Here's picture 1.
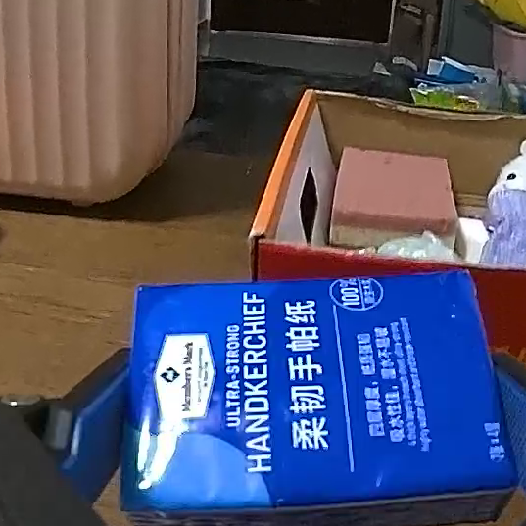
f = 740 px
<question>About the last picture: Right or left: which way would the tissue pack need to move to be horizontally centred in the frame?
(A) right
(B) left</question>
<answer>B</answer>
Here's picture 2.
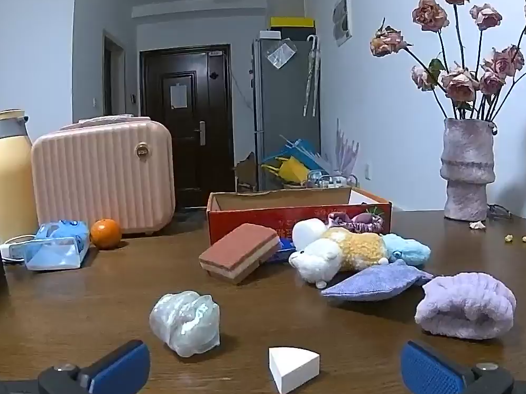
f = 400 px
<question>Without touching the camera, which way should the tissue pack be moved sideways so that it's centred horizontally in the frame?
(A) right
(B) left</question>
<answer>A</answer>
